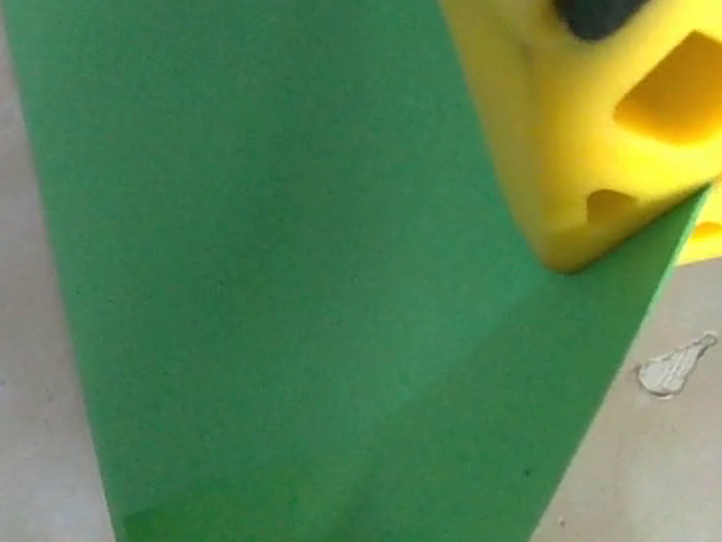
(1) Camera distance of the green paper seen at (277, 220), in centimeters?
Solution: 11.9 cm
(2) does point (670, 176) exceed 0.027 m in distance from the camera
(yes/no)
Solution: yes
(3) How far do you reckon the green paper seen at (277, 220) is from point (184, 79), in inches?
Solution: 1.3 in
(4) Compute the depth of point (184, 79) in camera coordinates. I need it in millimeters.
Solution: 132 mm
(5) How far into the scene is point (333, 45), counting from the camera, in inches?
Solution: 5.1 in
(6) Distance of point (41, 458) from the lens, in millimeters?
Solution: 110 mm
